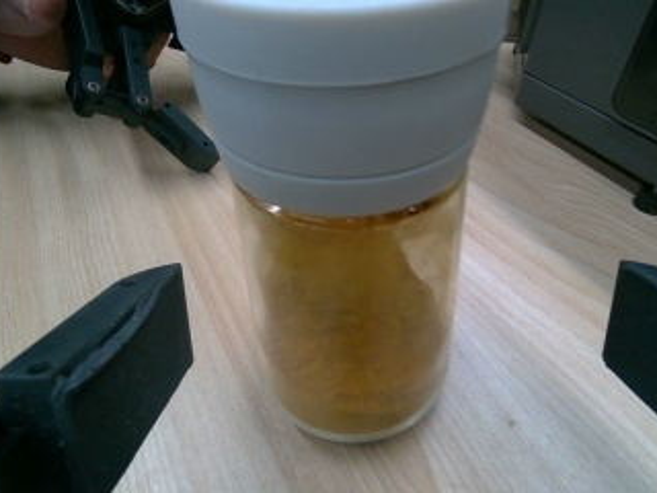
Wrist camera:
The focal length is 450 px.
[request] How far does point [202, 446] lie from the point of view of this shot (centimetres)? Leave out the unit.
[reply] 13.6
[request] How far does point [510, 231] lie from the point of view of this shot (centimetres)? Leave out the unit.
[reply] 19.2
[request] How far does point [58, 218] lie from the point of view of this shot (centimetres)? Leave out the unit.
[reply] 21.0
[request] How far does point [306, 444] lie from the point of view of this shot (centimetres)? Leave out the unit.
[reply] 13.4
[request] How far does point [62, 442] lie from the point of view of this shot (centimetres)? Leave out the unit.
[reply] 5.8
